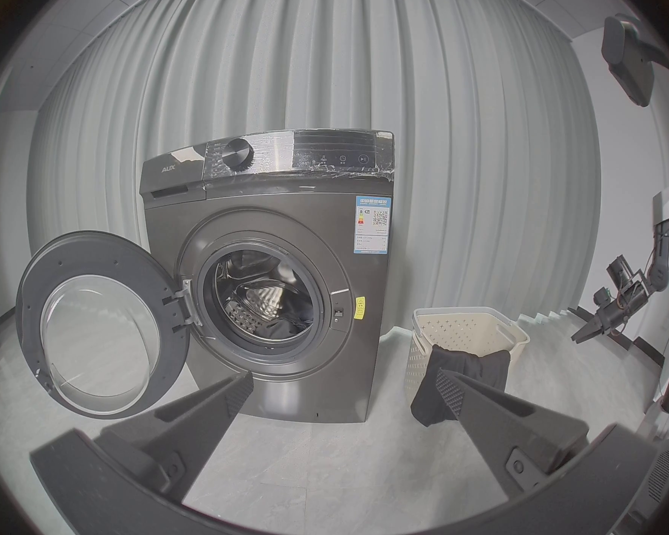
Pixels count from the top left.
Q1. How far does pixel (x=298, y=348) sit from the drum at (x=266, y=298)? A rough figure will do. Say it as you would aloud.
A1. three hundred fifty millimetres

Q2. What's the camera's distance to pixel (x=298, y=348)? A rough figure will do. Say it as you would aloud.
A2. four hundred seventy-one millimetres

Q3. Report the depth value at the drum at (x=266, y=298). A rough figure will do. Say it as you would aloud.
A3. seven hundred fifty-nine millimetres

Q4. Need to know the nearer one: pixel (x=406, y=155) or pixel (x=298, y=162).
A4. pixel (x=298, y=162)

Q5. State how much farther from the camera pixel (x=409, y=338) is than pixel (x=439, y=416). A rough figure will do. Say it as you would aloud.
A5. six hundred four millimetres

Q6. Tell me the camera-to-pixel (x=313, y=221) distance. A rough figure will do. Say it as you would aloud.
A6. three hundred seventy-four millimetres

